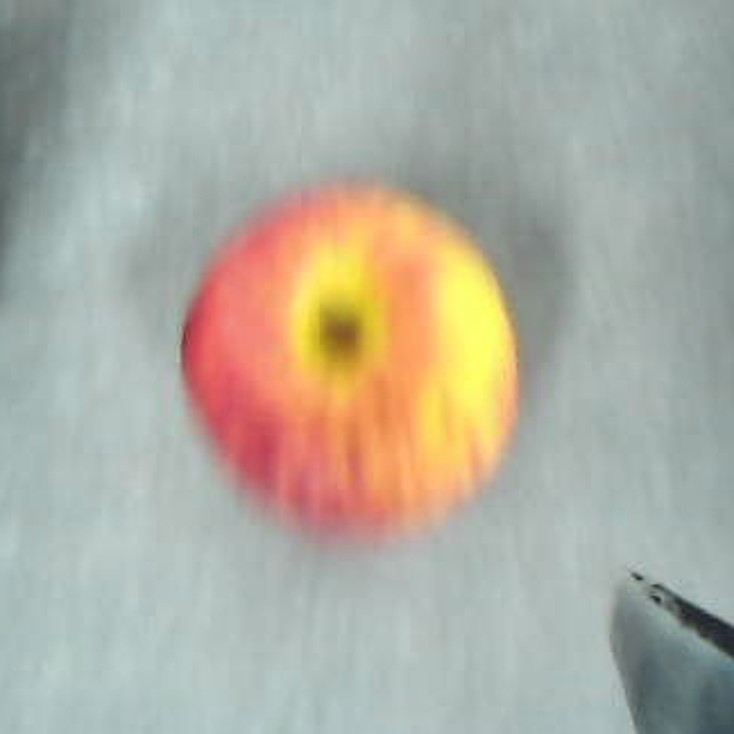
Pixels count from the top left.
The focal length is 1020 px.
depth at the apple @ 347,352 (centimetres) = 20
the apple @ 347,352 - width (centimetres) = 7
